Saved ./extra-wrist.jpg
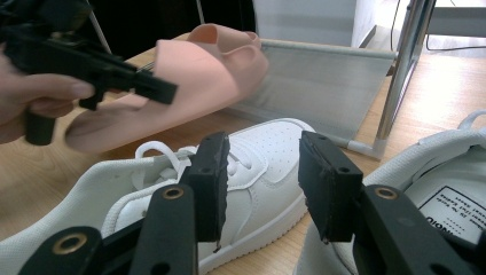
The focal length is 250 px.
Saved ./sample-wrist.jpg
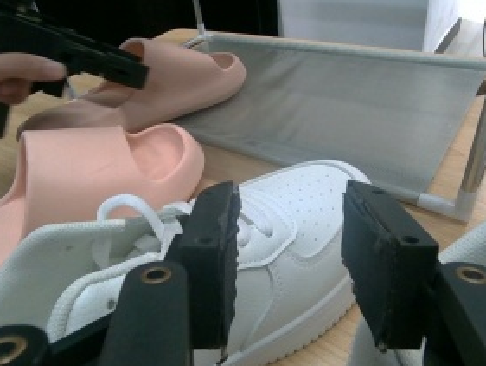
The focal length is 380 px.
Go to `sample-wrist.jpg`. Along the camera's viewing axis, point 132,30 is 145.4 cm out.
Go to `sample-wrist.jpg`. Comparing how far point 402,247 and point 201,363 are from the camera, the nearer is point 402,247.
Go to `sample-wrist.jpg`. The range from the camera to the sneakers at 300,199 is 20.6 cm.
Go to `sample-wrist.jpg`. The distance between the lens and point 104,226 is 16.7 cm.
